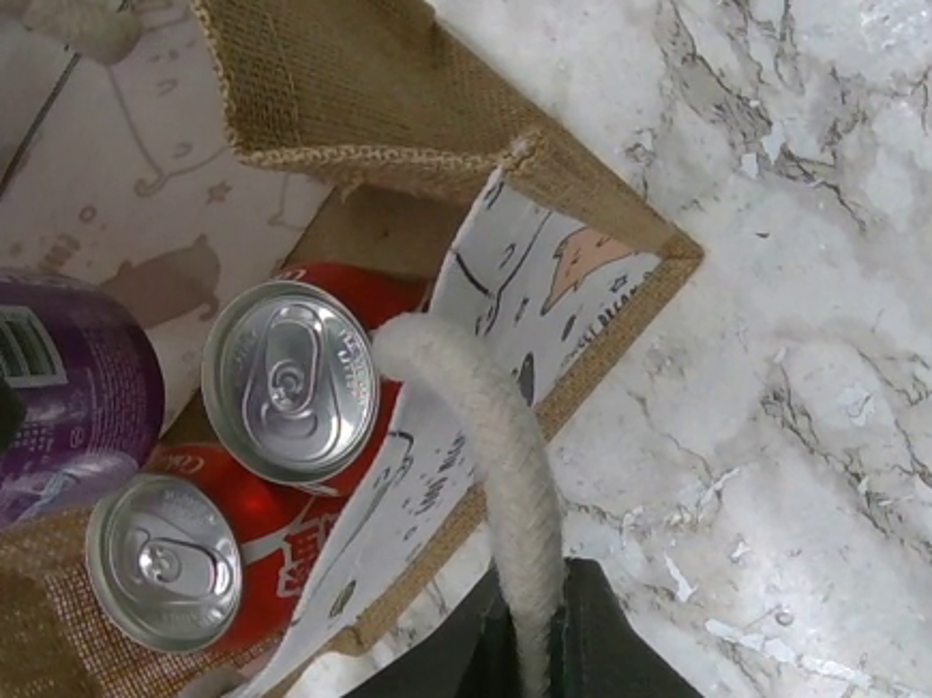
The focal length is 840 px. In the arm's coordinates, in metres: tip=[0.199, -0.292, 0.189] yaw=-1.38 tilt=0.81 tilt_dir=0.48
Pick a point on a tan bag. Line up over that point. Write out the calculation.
Tan bag: pixel (350, 90)
Spot straight below the gripper: (695, 476)
Error right in the picture ~ -0.071 m
Error up in the picture ~ 0.109 m
Picture right, in the arm's axes = (cos(yaw), sin(yaw)) = (cos(-1.38), sin(-1.38)) = (0.190, -0.982)
Picture up, in the arm's axes = (-sin(yaw), cos(yaw)) = (0.982, 0.190)
Move = error right * picture right + error up * picture up = -0.071 * (0.190, -0.982) + 0.109 * (0.982, 0.190) = (0.094, 0.090) m
Goal = tip + move = (0.199, -0.292) + (0.094, 0.090) = (0.293, -0.202) m
Length of the move = sqrt(0.094**2 + 0.090**2) = 0.130 m
Already lined up (within 0.02 m)? 0.130 >= 0.02, so no
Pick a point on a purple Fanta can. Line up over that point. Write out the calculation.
Purple Fanta can: pixel (73, 356)
Spot straight below the gripper: (695, 476)
Error right in the picture ~ -0.121 m
Error up in the picture ~ 0.042 m
Picture right, in the arm's axes = (cos(yaw), sin(yaw)) = (cos(-1.38), sin(-1.38)) = (0.190, -0.982)
Picture up, in the arm's axes = (-sin(yaw), cos(yaw)) = (0.982, 0.190)
Move = error right * picture right + error up * picture up = -0.121 * (0.190, -0.982) + 0.042 * (0.982, 0.190) = (0.018, 0.127) m
Goal = tip + move = (0.199, -0.292) + (0.018, 0.127) = (0.217, -0.165) m
Length of the move = sqrt(0.018**2 + 0.127**2) = 0.128 m
Already lined up (within 0.02 m)? 0.128 >= 0.02, so no
